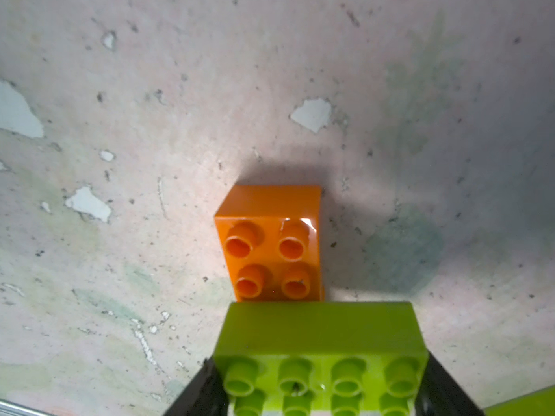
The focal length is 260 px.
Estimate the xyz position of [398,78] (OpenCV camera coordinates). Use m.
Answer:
(0.036, -0.035, 0.073)

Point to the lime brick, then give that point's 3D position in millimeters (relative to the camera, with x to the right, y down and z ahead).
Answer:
[321, 343], at (13, 36, 75)

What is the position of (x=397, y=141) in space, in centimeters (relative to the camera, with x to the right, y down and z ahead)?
(3.9, -2.0, 8.1)

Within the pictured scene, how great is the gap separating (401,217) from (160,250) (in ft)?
0.34

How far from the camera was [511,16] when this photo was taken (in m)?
0.06

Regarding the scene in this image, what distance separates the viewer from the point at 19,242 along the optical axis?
0.14 m

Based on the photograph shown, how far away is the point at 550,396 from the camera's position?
0.13m

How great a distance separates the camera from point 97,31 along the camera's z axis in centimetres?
8.4

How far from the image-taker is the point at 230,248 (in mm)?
81

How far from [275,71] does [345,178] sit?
39mm

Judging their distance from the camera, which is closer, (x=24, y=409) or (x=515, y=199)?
(x=515, y=199)

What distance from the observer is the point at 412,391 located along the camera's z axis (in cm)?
7.2

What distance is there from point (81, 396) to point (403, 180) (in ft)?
0.86

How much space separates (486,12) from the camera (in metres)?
0.06

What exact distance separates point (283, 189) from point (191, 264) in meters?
0.06

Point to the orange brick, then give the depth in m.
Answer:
(271, 241), 0.081 m

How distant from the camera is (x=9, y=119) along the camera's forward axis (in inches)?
4.11

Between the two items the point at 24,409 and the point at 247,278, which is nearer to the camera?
the point at 247,278
